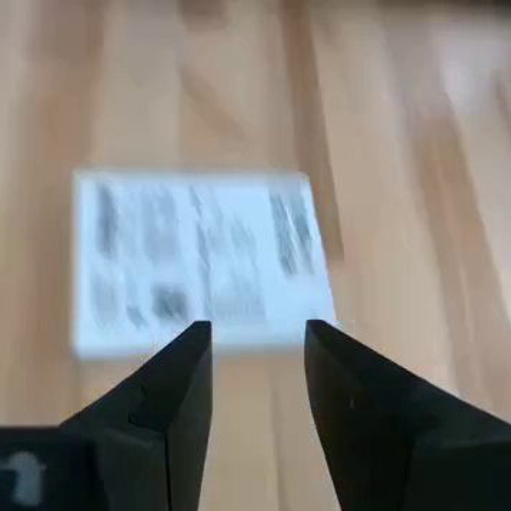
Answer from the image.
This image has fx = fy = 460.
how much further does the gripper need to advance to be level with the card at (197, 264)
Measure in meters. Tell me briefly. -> About 0.103 m.
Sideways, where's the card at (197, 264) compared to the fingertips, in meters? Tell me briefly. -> Best guess: 0.021 m left.
